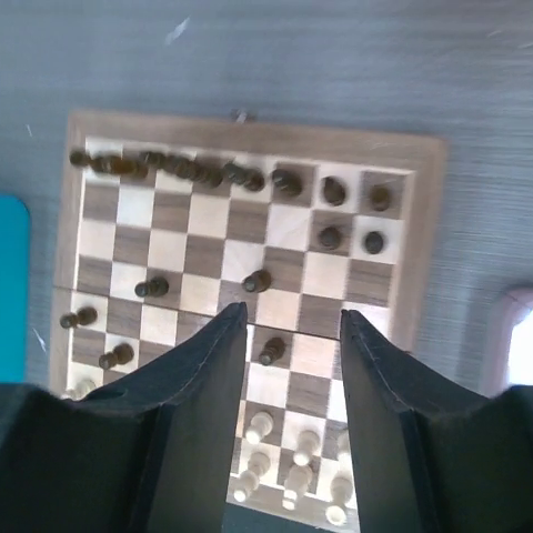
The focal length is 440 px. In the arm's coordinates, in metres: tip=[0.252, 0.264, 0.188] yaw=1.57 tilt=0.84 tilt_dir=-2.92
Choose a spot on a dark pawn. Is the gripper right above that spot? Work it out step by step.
Dark pawn: pixel (269, 352)
Going straight down, the gripper lands at: (350, 279)
Error right in the picture ≈ -0.053 m
Error up in the picture ≈ -0.050 m
Picture right, in the arm's axes = (cos(yaw), sin(yaw)) = (cos(1.57), sin(1.57)) = (0.001, 1.000)
Picture up, in the arm's axes = (-sin(yaw), cos(yaw)) = (-1.000, 0.001)
Move = error right × picture right + error up × picture up = -0.053 × (0.001, 1.000) + (-0.050) × (-1.000, 0.001) = (0.050, -0.053) m
Target = tip + move = (0.252, 0.264) + (0.050, -0.053) = (0.302, 0.211) m
Distance to move = √(0.050² + (-0.053)²) = 0.073 m
Lined up (within 0.02 m)? 0.073 ≥ 0.02, so no
